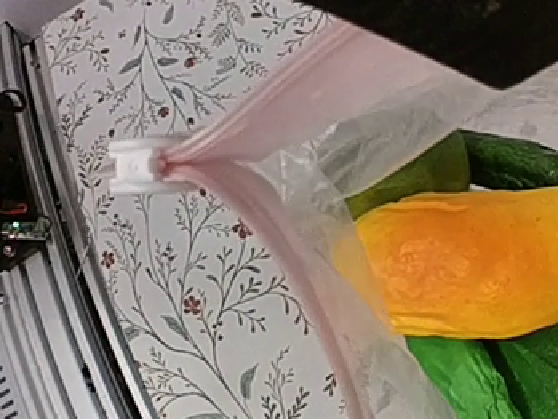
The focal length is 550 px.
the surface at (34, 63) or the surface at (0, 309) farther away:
the surface at (34, 63)
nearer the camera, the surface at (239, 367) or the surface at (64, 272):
the surface at (239, 367)
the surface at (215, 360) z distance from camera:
16.4 inches
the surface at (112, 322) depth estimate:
17.6 inches
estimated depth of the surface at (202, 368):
16.4 inches
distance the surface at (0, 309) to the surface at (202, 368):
8.5 inches
